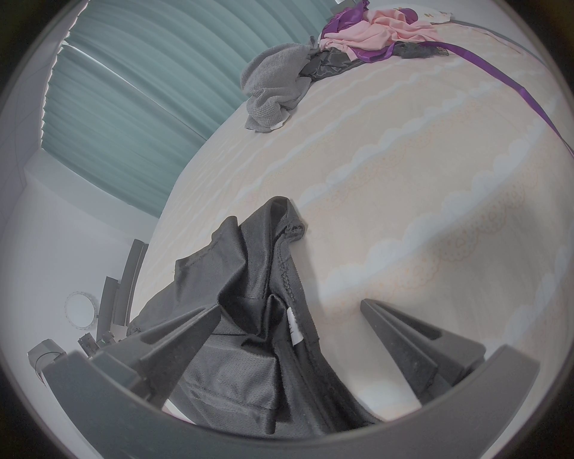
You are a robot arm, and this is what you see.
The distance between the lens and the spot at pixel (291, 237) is 4.7in.
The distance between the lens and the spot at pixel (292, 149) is 7.1in.
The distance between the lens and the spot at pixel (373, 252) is 3.3in.
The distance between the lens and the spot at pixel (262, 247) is 4.7in.
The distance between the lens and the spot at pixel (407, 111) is 4.0in.
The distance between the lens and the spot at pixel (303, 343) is 3.1in.
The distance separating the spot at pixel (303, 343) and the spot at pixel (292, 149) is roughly 7.7in.
